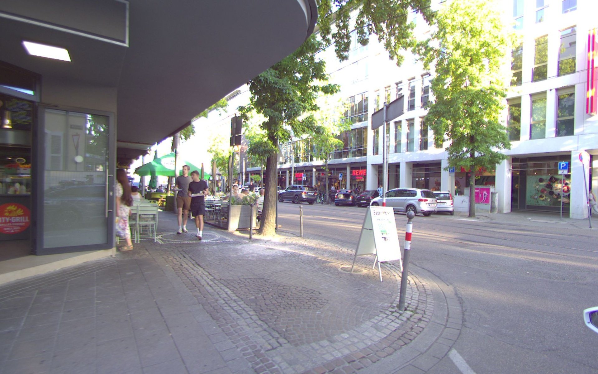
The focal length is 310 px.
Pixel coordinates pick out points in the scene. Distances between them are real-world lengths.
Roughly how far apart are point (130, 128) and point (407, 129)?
74.2ft

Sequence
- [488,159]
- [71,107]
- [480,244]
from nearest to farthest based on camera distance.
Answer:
[71,107]
[480,244]
[488,159]

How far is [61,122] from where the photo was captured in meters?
5.10

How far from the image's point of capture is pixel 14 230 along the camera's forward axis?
6.19m

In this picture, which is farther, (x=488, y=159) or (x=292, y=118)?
(x=488, y=159)

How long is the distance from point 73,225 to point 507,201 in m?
24.3

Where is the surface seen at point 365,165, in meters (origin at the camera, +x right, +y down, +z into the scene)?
(6.52, -2.35, 31.03)

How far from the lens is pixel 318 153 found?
102ft

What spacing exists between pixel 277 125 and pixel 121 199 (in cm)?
451

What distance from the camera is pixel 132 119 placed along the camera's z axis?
10872 mm

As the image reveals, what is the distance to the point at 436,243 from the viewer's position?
27.2 ft

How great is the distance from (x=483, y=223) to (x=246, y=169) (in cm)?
4844

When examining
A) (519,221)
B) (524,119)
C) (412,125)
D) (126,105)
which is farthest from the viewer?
(412,125)

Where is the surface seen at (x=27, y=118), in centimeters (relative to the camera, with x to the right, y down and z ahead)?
(-431, -106, 483)

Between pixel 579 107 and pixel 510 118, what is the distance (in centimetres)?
434

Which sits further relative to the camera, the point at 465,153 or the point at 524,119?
the point at 465,153

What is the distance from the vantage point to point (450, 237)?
962 centimetres

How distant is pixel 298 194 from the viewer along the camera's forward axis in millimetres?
28479

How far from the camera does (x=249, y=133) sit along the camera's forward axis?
42.0 metres

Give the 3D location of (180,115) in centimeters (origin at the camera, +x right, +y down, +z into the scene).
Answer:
(-394, -233, 1002)

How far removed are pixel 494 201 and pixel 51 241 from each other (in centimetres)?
2331

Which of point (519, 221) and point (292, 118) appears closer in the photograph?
point (292, 118)

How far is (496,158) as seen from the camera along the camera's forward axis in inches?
712
